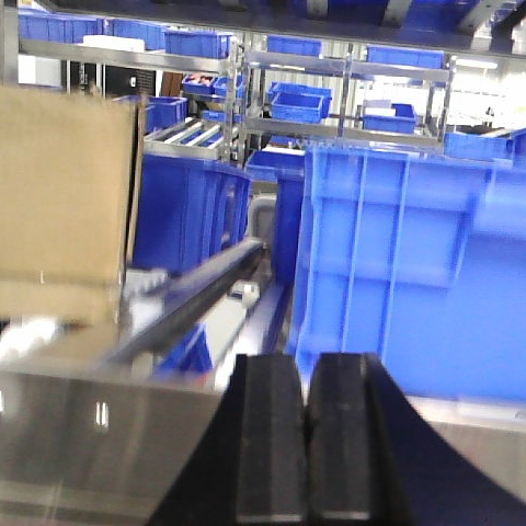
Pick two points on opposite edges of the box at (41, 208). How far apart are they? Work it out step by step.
True size: about 18.1 cm
Opposite edges: (38, 313), (46, 91)
Size in the image = sqrt((46 - 38)^2 + (313 - 91)^2) = 222 px
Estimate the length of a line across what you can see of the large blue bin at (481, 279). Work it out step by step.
True size: about 15.4 cm
Opposite edges: (468, 396), (495, 165)
Size in the image = sqrt((495 - 468)^2 + (396 - 165)^2) = 233 px
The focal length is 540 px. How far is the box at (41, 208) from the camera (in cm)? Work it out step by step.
Depth = focal length * true size / size in the image = 540 * 18.1 / 222 = 44.0 cm
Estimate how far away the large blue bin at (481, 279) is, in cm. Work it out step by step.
Depth = focal length * true size / size in the image = 540 * 15.4 / 233 = 35.7 cm
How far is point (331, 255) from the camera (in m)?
0.353
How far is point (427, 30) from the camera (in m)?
1.020
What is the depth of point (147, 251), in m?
0.785
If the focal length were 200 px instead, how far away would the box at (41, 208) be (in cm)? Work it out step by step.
Depth = focal length * true size / size in the image = 200 * 18.1 / 222 = 16.3 cm
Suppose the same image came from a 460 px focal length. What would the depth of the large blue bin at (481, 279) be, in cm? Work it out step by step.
Depth = focal length * true size / size in the image = 460 * 15.4 / 233 = 30.4 cm
